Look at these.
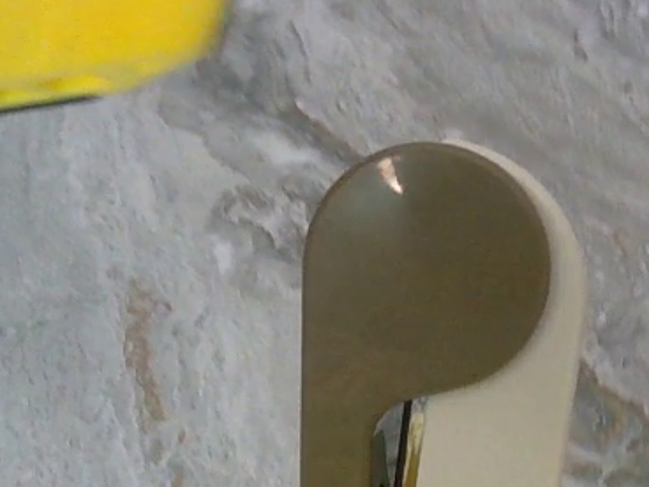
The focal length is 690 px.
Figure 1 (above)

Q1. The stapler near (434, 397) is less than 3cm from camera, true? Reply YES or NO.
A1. NO

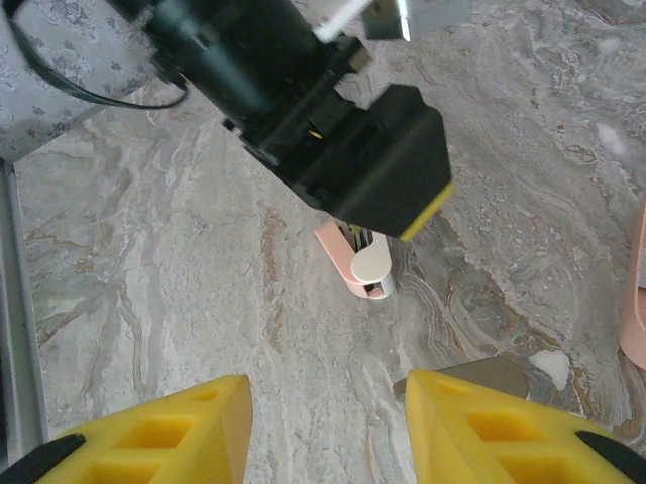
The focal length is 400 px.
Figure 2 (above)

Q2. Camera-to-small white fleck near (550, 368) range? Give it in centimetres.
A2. It's 21.6cm away.

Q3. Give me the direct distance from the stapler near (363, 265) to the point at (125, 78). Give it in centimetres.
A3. It's about 48.4cm.

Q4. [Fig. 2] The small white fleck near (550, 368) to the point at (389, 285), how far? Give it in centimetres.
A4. 10.2cm

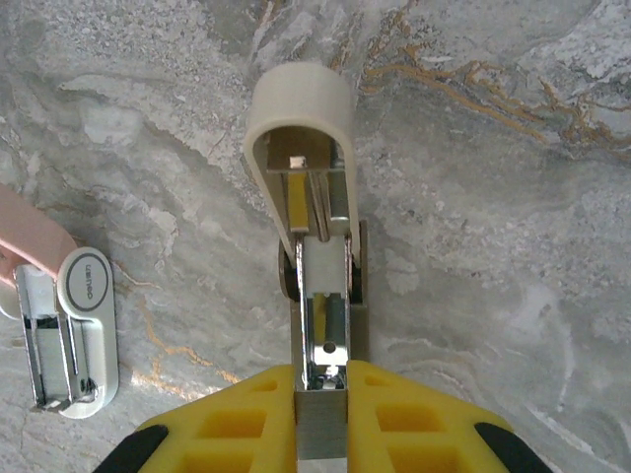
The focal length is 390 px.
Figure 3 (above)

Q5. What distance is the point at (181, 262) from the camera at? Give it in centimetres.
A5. 14.8cm from the camera.

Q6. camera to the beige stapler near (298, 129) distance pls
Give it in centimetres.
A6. Around 7.3cm.

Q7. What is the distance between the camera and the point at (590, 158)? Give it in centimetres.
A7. Close to 12.8cm.

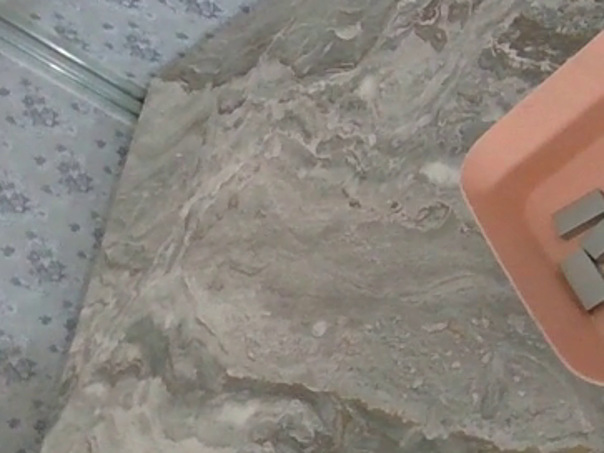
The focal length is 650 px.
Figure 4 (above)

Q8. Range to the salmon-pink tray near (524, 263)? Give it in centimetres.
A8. Around 28.1cm.

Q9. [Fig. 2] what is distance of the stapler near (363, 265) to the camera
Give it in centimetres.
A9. 25.0cm.

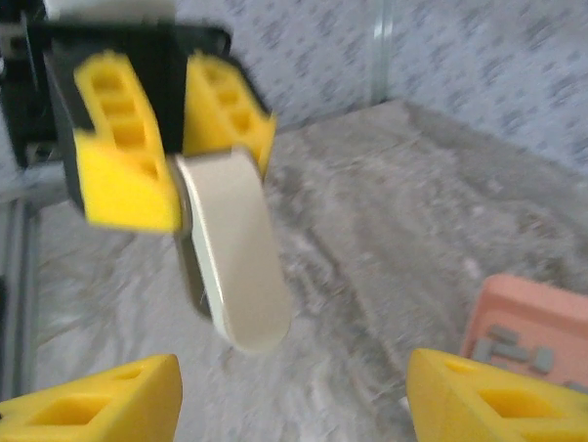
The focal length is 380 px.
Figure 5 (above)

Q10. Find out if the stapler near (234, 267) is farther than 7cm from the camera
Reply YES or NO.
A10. YES

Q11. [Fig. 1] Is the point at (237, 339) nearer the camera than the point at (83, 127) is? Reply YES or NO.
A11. YES

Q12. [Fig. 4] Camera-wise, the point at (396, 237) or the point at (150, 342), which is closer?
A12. The closer one is the point at (396, 237).

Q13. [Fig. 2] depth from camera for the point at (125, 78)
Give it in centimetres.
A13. Maybe 54.1cm.

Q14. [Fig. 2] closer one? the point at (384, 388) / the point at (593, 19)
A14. Going with the point at (384, 388).

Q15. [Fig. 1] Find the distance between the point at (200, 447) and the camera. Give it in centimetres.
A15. Approximately 24.6cm.

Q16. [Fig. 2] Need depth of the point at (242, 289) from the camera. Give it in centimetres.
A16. Estimated at 29.6cm.

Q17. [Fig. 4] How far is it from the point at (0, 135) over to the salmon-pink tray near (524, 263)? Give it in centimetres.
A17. 61.9cm or so.

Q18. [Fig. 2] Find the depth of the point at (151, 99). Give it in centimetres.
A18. Roughly 47.9cm.

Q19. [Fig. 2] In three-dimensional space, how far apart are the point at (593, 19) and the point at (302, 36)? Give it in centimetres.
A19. Best guess: 34.2cm.

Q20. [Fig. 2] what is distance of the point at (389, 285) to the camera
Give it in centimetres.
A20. I'd say 25.8cm.

